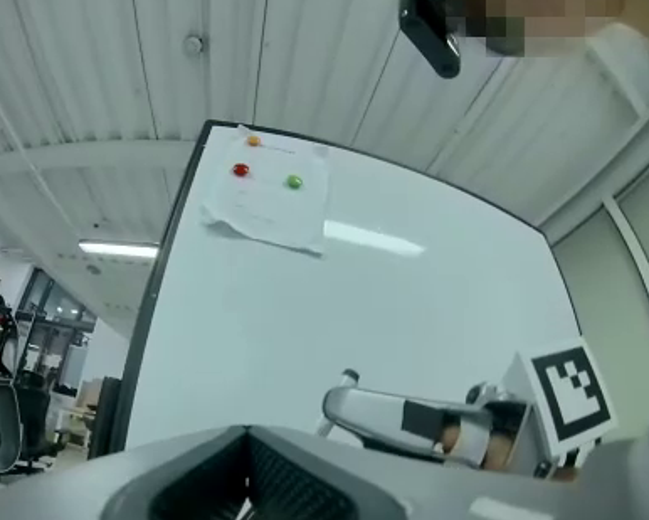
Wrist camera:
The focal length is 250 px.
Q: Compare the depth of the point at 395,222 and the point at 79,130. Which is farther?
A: point at 79,130
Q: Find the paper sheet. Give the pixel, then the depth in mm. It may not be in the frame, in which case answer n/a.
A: 268,196, 427 mm
